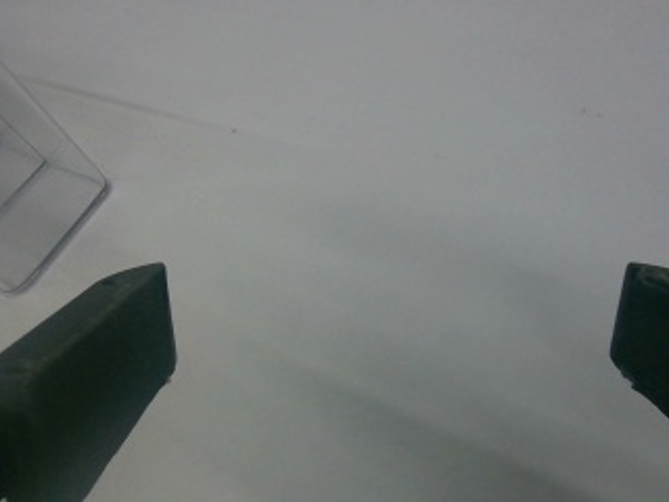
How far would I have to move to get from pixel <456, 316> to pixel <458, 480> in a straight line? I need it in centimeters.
Looks like 4.6 cm.

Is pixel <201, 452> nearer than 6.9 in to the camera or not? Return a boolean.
True

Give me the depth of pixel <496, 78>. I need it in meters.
Its depth is about 0.191 m.

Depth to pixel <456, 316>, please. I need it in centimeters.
Maybe 14.1 cm.

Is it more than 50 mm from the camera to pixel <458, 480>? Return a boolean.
True

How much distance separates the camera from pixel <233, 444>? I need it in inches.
Close to 5.3 in.

